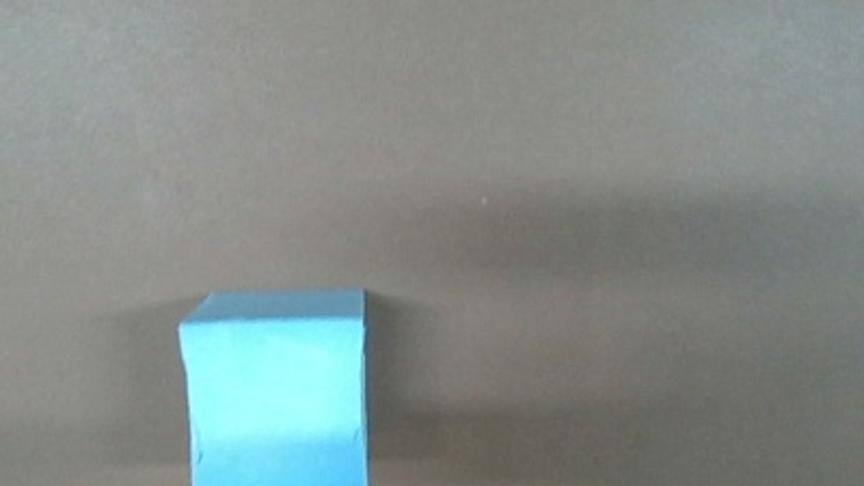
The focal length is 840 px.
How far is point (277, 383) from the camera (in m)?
0.268
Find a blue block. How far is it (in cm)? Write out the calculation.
Position in the image: (271, 357)
Opposite edges: (187, 398), (362, 394)
Apparent size = sqrt((362 - 187)^2 + (398 - 394)^2) = 175 px
Physical size ≈ 5.6 cm
Depth = focal length * physical size / apparent size = 840 * 5.6 / 175 = 26.9 cm
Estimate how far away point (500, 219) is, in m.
0.322
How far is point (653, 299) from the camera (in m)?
0.328
